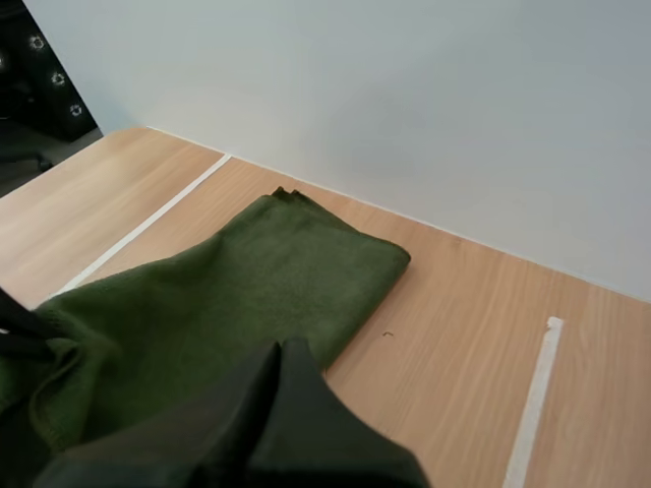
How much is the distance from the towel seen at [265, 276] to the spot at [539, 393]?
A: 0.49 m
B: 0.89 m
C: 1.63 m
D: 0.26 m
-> D
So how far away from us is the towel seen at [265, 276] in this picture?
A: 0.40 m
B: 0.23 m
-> A
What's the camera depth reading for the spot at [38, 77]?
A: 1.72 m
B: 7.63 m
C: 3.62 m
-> A
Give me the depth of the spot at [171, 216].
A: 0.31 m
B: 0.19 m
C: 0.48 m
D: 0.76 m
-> C
